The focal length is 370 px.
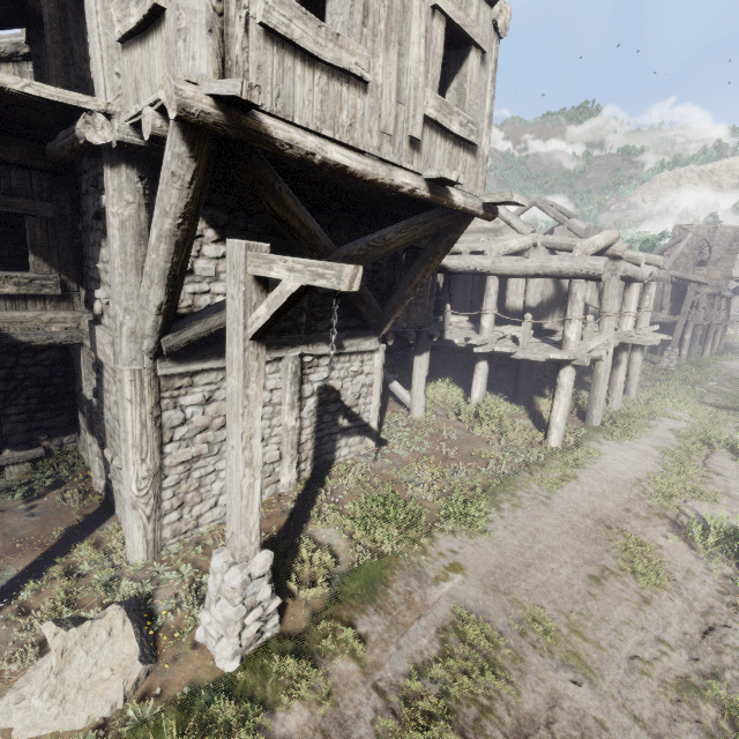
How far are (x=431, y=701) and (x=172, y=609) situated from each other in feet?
11.4

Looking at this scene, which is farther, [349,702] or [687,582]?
[687,582]

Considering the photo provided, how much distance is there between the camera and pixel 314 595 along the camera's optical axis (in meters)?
5.20

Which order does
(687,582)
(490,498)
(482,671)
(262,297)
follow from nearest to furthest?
(262,297)
(482,671)
(687,582)
(490,498)

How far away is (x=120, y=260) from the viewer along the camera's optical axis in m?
4.72

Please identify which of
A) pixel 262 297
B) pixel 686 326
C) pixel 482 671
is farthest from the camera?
pixel 686 326

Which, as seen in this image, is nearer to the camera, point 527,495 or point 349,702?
point 349,702

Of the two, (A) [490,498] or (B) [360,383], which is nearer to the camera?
(A) [490,498]

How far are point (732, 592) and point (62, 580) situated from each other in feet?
32.3

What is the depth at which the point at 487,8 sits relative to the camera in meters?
5.46

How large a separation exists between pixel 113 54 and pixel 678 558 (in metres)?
10.5

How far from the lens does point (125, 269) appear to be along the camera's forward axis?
4.74 meters

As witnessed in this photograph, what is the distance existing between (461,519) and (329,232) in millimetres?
5666

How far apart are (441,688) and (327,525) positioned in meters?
2.99

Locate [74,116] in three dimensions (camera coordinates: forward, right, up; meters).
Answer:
(4.23, -3.38, 2.90)

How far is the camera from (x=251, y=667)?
4.26 m

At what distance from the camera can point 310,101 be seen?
149 inches

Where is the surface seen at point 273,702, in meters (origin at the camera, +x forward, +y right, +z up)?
(3.89, -1.02, -3.51)

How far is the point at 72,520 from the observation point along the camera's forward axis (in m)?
6.73

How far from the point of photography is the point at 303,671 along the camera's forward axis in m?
4.16

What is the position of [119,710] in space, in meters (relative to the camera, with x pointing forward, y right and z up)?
(3.97, -2.68, -3.66)

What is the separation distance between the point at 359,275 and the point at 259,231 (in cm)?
393

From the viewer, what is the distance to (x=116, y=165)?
4.46 metres
